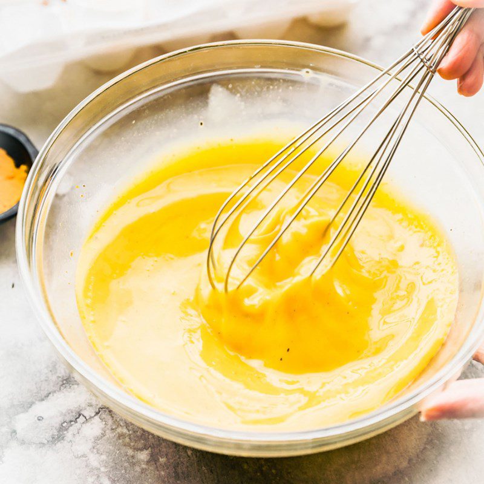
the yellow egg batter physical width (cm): 17
